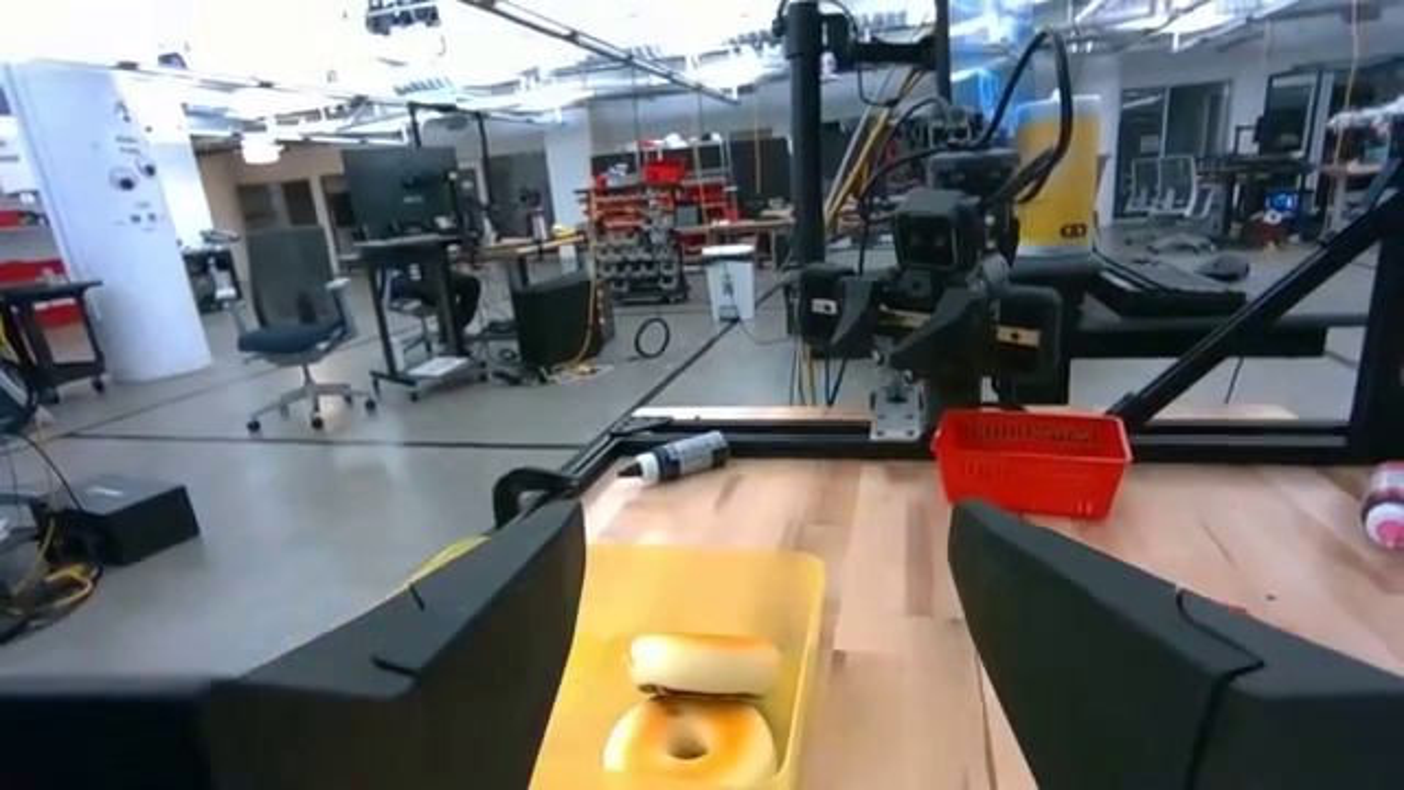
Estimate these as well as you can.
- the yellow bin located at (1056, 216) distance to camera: 40.3 in
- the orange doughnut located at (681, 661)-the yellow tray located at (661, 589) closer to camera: the orange doughnut
